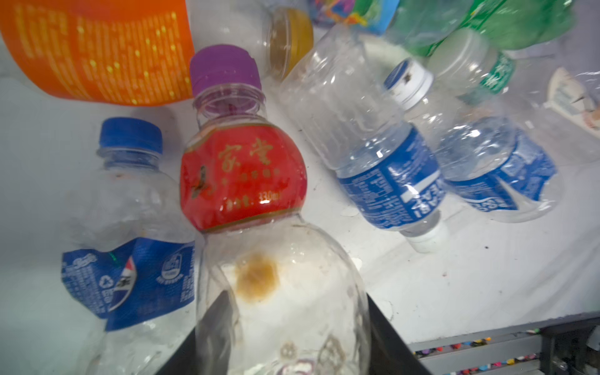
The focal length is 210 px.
**Question:** Find the real distance, not the image one, between the blue-labelled crumpled bottle at (x=130, y=266) and the orange-labelled bottle at (x=97, y=48).
**Answer:** Best guess: 10 cm.

**Question:** Find the real distance, not the image one, between pixel (x=408, y=151) and pixel (x=391, y=348).
**Answer:** Best guess: 9 cm.

**Question:** Find the real distance, not the image one, between pixel (x=340, y=204) and pixel (x=516, y=89).
**Answer:** Best guess: 16 cm.

**Question:** Find the real distance, not the image one, between pixel (x=139, y=183) and pixel (x=175, y=64).
**Answer:** Best guess: 7 cm.

**Question:** Check if pixel (x=516, y=89) is closer to camera than the orange-labelled bottle at (x=97, y=48).
**Answer:** no

**Question:** From where this photo was taken, how far away is the blue-labelled crumpled bottle at (x=130, y=266)?
**Answer:** About 11 cm from the camera.

**Question:** depth from camera for pixel (x=408, y=151)
**Answer:** About 12 cm.

**Question:** distance camera pixel (x=296, y=56)
**Answer:** Depth: 13 cm.

